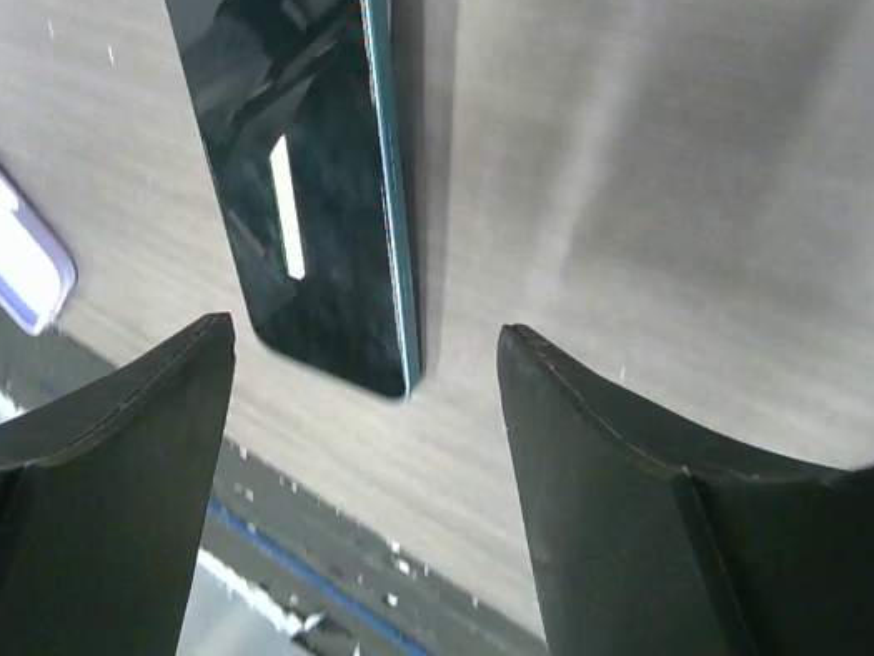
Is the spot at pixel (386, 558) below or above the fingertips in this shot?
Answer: The spot at pixel (386, 558) appears below the fingertips in the shot.
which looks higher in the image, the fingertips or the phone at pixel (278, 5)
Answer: In the image, the phone at pixel (278, 5) appears higher than the fingertips.
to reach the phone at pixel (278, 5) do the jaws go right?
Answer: No
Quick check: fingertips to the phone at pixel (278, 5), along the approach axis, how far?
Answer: 2.9 inches ahead.
